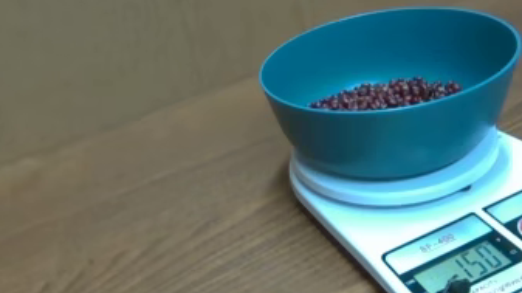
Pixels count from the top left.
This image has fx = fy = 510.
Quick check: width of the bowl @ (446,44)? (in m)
That'd be about 0.137 m.

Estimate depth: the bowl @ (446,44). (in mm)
About 381 mm from the camera.

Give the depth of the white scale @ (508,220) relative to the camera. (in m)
Somewhere near 0.294 m.

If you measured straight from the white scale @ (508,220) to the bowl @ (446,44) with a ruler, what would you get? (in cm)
That's roughly 15.0 cm.

